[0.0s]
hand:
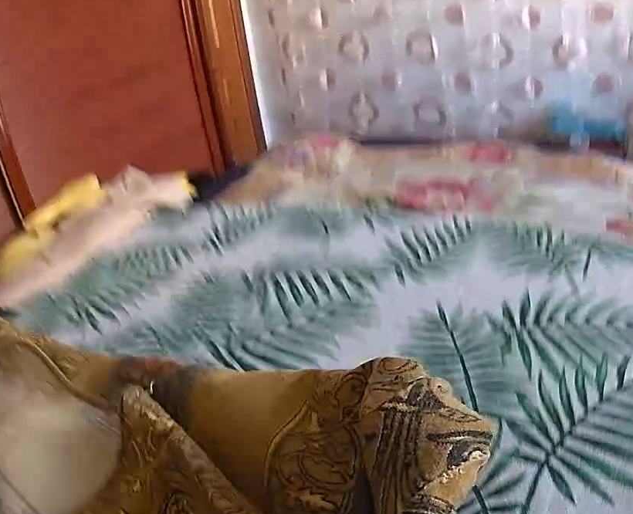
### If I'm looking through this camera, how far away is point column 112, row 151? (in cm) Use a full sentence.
The distance between the camera and point column 112, row 151 comes out to 115.3 centimetres.

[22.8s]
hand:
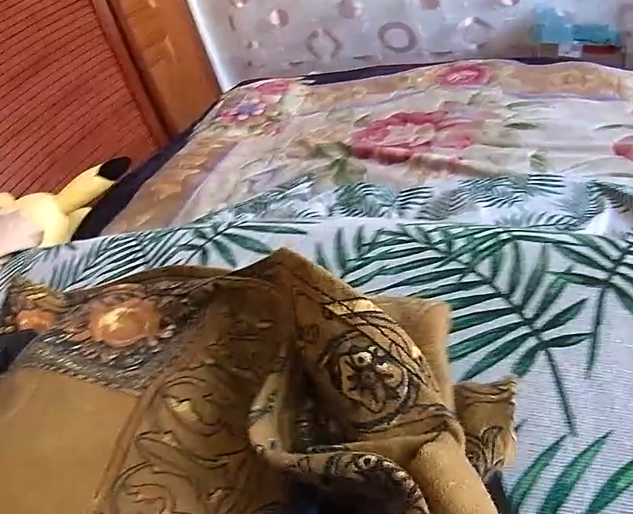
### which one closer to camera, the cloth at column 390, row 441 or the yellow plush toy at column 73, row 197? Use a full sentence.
When the cloth at column 390, row 441 and the yellow plush toy at column 73, row 197 are compared by distance to the camera, the closer is the cloth.

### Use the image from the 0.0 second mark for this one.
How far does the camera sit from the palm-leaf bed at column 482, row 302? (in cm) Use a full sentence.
The range from the camera to the palm-leaf bed at column 482, row 302 is 32.1 centimetres.

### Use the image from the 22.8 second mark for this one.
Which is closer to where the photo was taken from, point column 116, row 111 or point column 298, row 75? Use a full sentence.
Between point column 116, row 111 and point column 298, row 75, the one more in the foreground is point column 116, row 111.

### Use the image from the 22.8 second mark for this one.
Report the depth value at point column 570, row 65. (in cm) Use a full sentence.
Along the camera's viewing axis, point column 570, row 65 is 101.4 centimetres out.

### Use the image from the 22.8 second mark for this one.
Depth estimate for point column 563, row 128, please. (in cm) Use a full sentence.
Measured from the camera, point column 563, row 128 is 83.3 centimetres away.

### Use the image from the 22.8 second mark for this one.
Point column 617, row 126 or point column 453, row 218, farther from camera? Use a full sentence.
Between point column 617, row 126 and point column 453, row 218, the one lying at greater depth is point column 617, row 126.

